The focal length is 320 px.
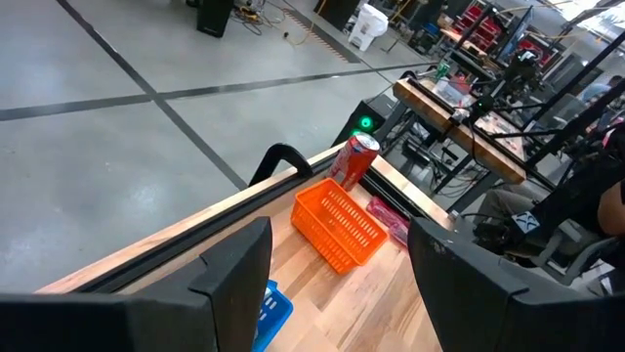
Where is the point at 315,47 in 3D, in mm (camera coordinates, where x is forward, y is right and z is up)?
(4385, 20, 1820)

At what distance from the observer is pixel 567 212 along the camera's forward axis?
1.793 ft

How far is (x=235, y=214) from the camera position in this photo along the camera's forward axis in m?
0.486

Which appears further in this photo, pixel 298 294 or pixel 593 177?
pixel 593 177

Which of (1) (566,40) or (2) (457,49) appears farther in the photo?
(1) (566,40)

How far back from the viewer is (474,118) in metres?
1.598

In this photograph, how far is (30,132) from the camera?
1.409m

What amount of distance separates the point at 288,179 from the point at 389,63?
5.447 meters

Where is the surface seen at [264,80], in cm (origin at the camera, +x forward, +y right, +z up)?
(290.8, -46.3, 90.0)

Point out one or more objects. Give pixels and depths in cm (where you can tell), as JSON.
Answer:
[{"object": "upright red can", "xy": [354, 160], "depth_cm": 62.0}, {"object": "orange basket", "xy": [336, 224]}]

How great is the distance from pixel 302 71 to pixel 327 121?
909mm

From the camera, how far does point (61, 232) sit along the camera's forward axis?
1.178 metres

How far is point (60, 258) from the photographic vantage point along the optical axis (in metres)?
1.114

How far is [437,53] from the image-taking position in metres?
5.508

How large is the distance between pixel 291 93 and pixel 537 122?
196.7 cm

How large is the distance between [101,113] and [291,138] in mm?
1222

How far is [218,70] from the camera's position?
263.8cm
